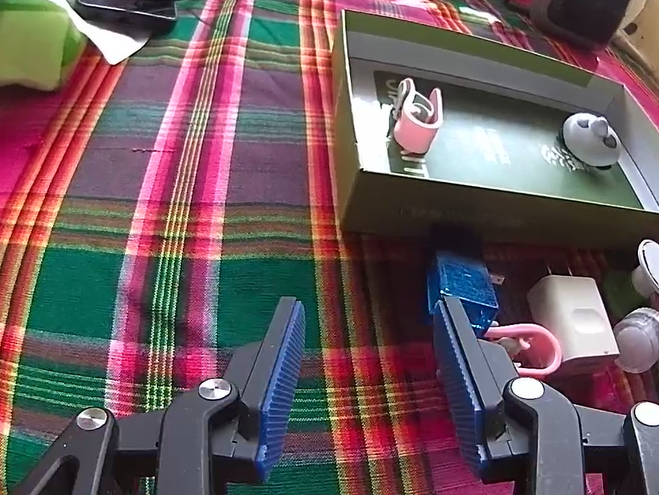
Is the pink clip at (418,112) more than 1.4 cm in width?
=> Yes
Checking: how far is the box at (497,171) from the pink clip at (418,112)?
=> 5.6 cm
